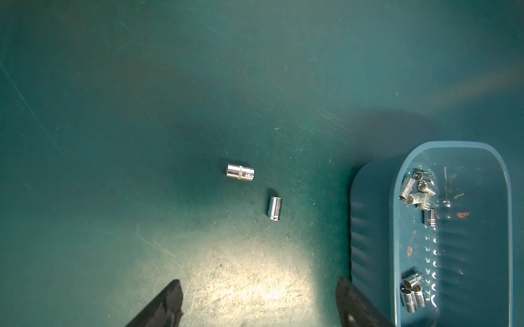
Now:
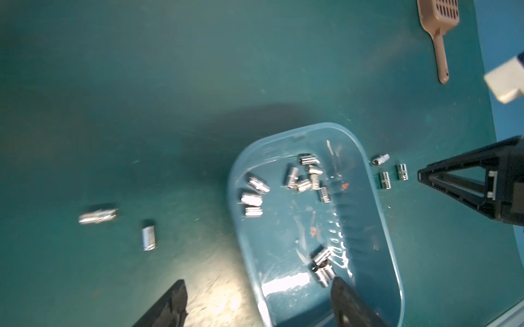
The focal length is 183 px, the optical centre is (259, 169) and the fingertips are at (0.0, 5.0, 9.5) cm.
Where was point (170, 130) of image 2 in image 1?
[311, 108]
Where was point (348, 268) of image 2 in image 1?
[432, 300]
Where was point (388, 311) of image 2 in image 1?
out of view
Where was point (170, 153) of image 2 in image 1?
[306, 130]
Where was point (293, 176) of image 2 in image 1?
[408, 188]
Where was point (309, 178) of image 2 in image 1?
[420, 195]
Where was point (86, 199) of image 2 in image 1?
[229, 152]
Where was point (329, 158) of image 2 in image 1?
[442, 181]
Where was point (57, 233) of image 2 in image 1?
[199, 176]
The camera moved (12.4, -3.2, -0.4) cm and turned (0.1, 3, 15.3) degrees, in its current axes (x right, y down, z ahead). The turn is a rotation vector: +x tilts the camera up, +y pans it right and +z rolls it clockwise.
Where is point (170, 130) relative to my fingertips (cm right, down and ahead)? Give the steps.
Match in image 1: (311, 108)
Lens distortion: small
Without the rotation = (311, 108) rotated by (-0.1, -3, -15.3) degrees = (283, 99)
Shift in x = 283 − 170 = 113 px
Pixels from centre = 283 − 259 = 24 px
Depth = (focal length × move right − pixels from centre × move ahead) / shift = (183 × 12.4 − 24 × (-0.4)) / 113 = (2269.2 − (-9.6)) / 113 = 2278.8 / 113 = 20.2 cm
Right of the camera ≈ -9.8 cm
Down from the camera ≈ -4.0 cm
From the fingertips = (right, down, depth) − fingertips = (-9.8, -4.0, 20.2) − (0.0, 5.0, 9.5) = (-9.8, -9.0, 10.7) cm
Between the fingers? no
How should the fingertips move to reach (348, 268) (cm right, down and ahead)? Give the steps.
Match in image 1: (432, 300)
Lens distortion: small
Without the rotation = (432, 300) rotated by (-0.1, -3, -15.3) degrees = (441, 247)
Shift in x = 441 − 348 = 93 px
Pixels from centre = 441 − 259 = 182 px
Depth = (focal length × move right − pixels from centre × move ahead) / shift = (183 × 12.4 − 182 × (-0.4)) / 93 = (2269.2 − (-72.8)) / 93 = 2342 / 93 = 25.2 cm
Right of the camera ≈ 12.1 cm
Down from the camera ≈ 12.7 cm
From the fingertips = (right, down, depth) − fingertips = (12.1, 12.7, 25.2) − (0.0, 5.0, 9.5) = (12.1, 7.7, 15.7) cm
Between the fingers? no
